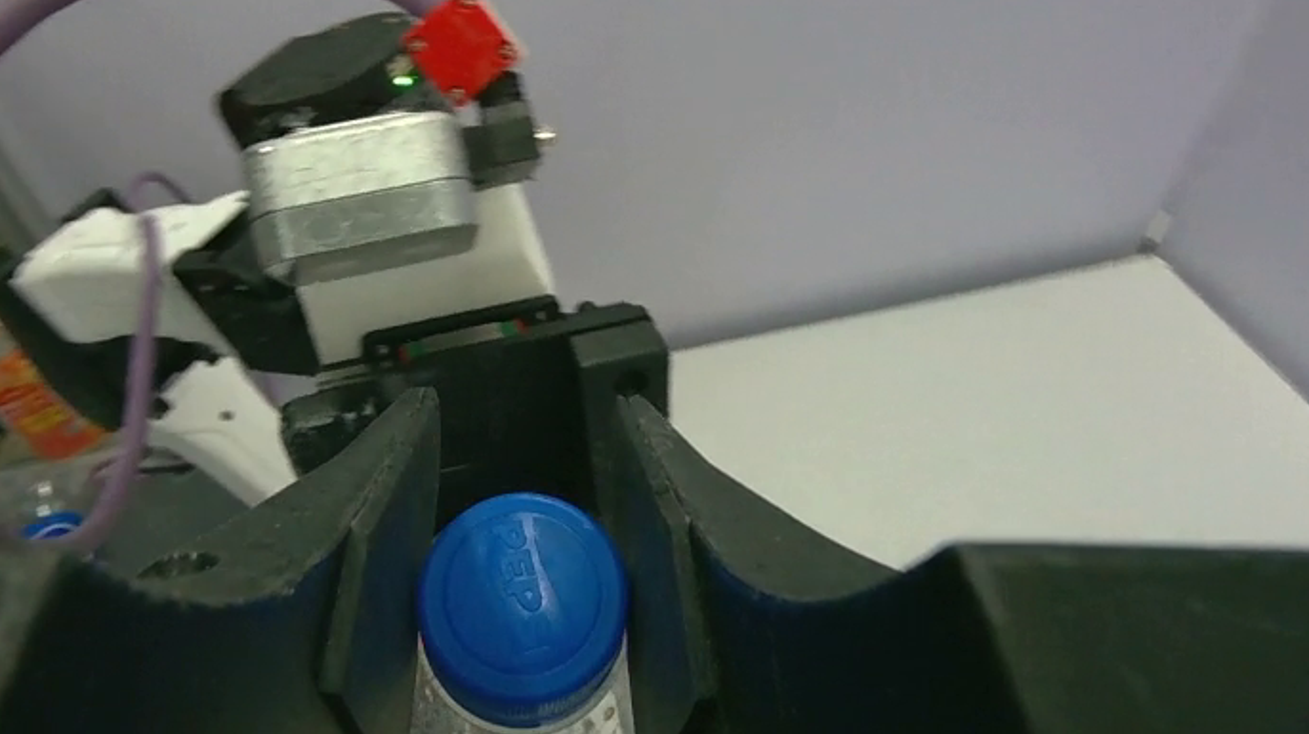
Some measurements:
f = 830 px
Now find how far the red connector at [460, 44] is from the slim orange bottle at [4, 378]. 844 millimeters
Teleop here, how wide is the red connector so I can set the jaws? 18 millimeters
I want the one farther from the camera, the red connector or the slim orange bottle. the slim orange bottle
